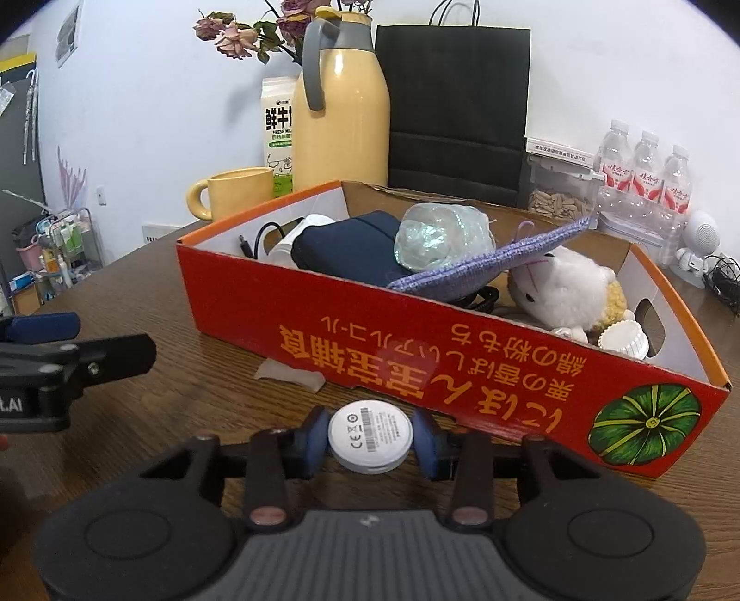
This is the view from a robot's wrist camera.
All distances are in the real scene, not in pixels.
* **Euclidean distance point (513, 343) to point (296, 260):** 0.126 m.
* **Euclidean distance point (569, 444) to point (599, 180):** 0.419 m.
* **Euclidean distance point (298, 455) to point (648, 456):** 0.171 m.
